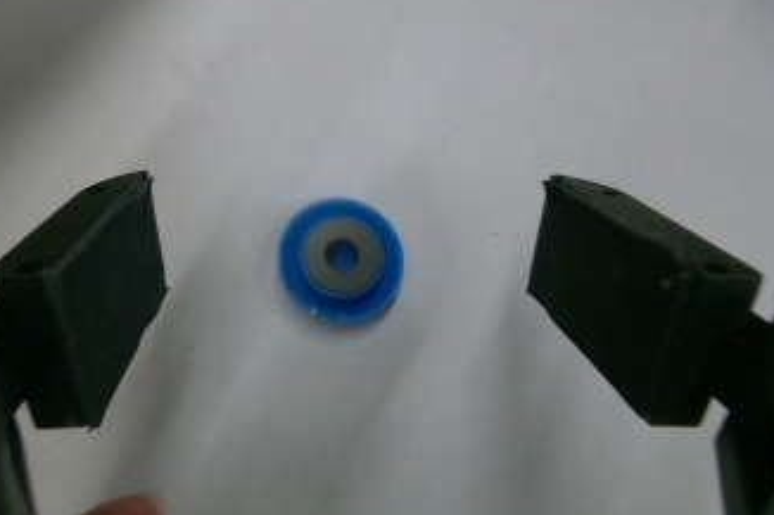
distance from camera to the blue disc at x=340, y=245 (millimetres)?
about 123 mm
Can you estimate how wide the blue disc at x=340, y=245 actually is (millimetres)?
about 29 mm
